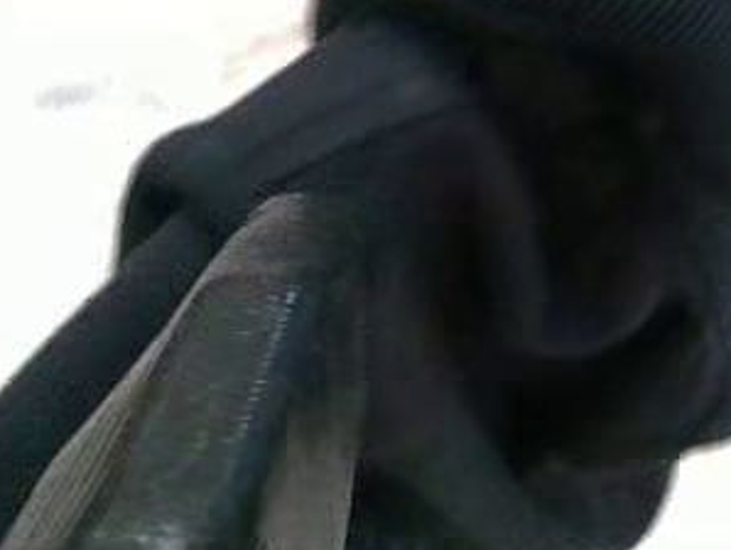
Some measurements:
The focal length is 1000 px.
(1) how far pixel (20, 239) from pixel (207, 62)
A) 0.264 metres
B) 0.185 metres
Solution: A
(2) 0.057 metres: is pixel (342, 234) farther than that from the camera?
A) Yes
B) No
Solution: A
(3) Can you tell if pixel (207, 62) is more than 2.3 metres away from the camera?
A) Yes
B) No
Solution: B
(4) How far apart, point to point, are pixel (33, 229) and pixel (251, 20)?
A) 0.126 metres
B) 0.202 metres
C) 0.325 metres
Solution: C
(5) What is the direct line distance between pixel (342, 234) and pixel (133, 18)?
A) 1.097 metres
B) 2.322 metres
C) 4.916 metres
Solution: A
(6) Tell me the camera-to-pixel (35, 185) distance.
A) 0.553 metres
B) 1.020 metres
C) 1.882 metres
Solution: B
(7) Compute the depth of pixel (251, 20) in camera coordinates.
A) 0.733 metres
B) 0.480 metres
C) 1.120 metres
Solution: C
